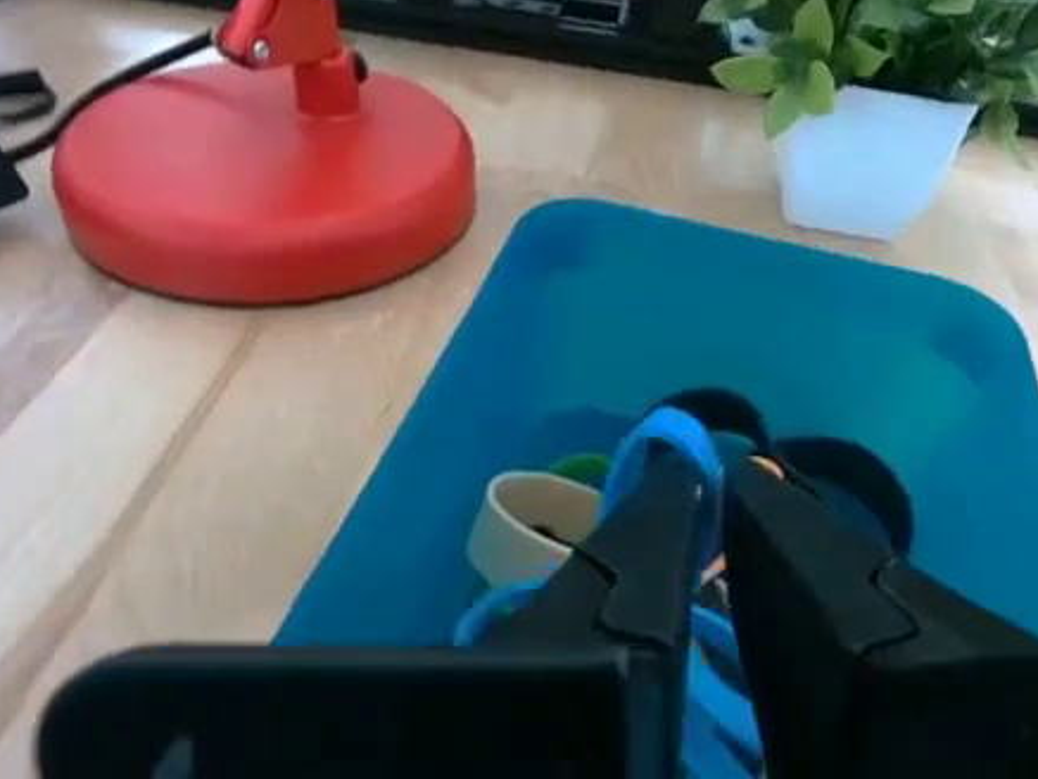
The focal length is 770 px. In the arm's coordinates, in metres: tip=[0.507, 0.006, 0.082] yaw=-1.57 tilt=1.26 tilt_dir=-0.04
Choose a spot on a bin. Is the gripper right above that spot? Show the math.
Bin: pixel (580, 281)
Where the gripper would land: (625, 762)
Gap right in the image ≈ -0.020 m
Gap up in the image ≈ 0.108 m
Image right, in the arm's axes = (cos(yaw), sin(yaw)) = (cos(-1.57), sin(-1.57)) = (0.001, -1.000)
Image up, in the arm's axes = (-sin(yaw), cos(yaw)) = (1.000, 0.001)
Move = gap right × image right + gap up × image up = -0.020 × (0.001, -1.000) + 0.108 × (1.000, 0.001) = (0.108, 0.020) m
Target = tip + move = (0.507, 0.006) + (0.108, 0.020) = (0.615, 0.026) m
Length of the move = √(0.108² + 0.020²) = 0.110 m
Lined up (within 0.02 m)? 0.110 ≥ 0.02, so no
